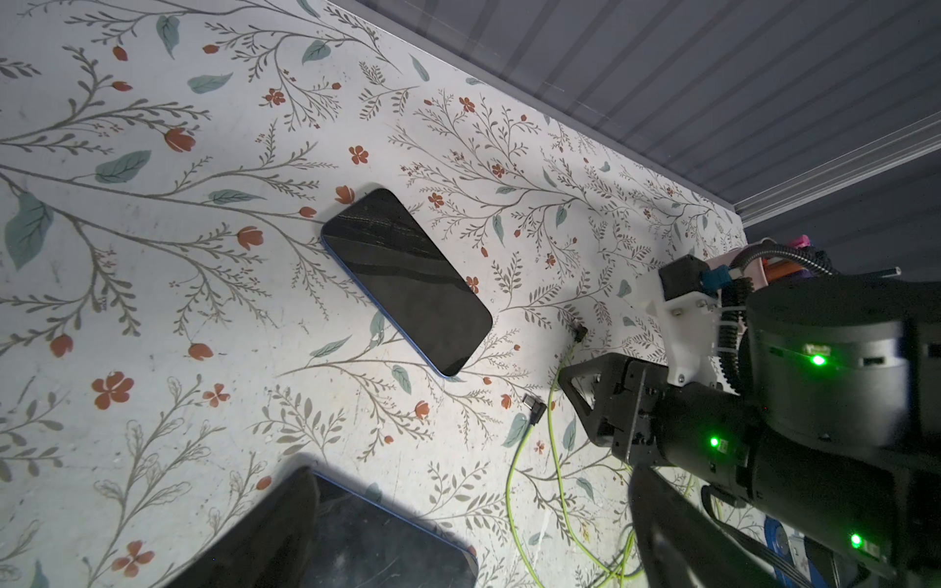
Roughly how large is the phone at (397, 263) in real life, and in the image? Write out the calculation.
Real size ≈ 14.7 cm
Edge pixels: (348, 207), (473, 352)
Apparent size = √((473 - 348)² + (352 - 207)²) = 191 px
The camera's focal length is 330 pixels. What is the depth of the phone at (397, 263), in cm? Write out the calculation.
Depth = focal length × real size / apparent size = 330 × 14.7 / 191 = 25.4 cm
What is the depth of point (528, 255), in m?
0.345
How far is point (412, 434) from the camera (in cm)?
24.2
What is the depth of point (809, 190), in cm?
59.4
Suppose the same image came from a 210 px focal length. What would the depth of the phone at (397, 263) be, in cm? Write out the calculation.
Depth = focal length × real size / apparent size = 210 × 14.7 / 191 = 16.2 cm
